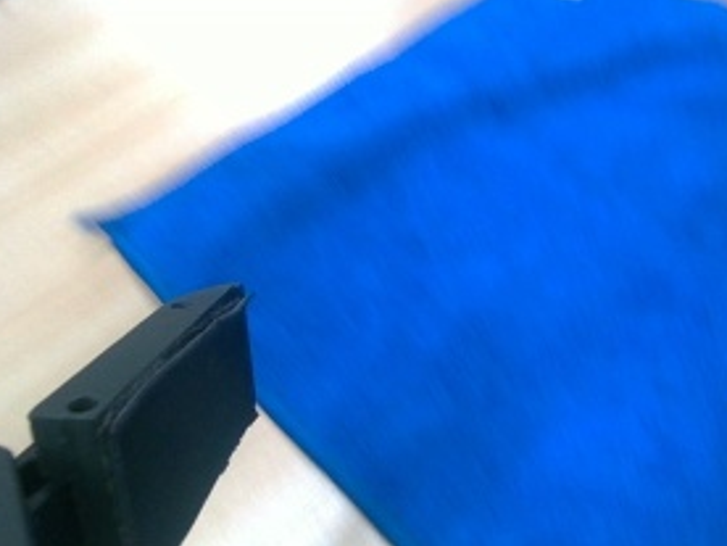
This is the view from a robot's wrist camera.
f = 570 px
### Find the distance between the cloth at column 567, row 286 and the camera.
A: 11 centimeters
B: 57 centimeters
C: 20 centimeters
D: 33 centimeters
C

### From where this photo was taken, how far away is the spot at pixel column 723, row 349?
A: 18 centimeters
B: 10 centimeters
A

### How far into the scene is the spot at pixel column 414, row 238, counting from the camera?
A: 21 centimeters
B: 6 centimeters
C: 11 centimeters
A

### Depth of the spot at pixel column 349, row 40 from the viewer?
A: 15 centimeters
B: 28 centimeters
B

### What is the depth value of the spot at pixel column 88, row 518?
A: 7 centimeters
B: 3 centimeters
A

